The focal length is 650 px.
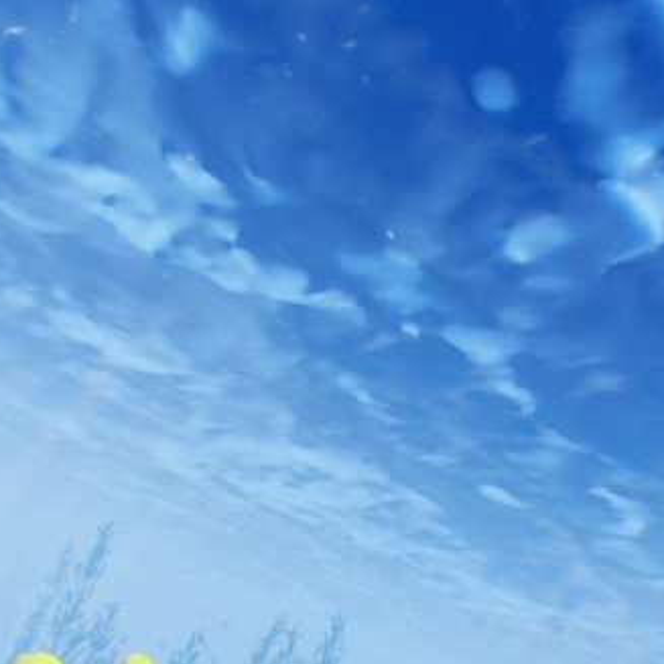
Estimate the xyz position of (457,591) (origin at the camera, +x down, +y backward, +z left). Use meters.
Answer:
(13.51, -32.32, -6.61)

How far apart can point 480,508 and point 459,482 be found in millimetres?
1991

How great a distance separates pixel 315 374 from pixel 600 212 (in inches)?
399

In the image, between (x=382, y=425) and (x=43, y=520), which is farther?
(x=43, y=520)

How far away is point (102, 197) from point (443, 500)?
14.6 metres

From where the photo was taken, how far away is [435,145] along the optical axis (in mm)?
10309

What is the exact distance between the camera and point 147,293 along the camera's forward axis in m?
18.4

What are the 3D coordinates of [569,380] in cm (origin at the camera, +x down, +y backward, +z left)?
(109, -1381, -532)

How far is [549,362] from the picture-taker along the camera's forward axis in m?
13.6

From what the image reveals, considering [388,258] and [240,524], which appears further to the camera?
[240,524]

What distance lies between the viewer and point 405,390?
17.1m

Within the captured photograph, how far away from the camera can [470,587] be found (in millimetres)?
30841

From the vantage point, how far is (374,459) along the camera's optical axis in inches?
862

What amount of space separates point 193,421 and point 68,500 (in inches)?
1201

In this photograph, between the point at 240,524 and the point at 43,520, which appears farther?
the point at 43,520

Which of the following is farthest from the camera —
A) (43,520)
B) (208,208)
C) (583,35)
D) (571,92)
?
(43,520)

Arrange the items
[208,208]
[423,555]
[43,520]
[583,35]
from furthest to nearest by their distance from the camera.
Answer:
1. [43,520]
2. [423,555]
3. [208,208]
4. [583,35]

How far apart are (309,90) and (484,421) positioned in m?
9.80

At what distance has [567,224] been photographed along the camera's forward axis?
34.1ft

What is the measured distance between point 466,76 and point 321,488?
66.2 feet

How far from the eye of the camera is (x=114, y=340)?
2190 cm

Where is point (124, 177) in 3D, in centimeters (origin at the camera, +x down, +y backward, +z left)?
(-315, -1446, 416)

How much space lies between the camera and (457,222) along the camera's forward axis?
11.4 m
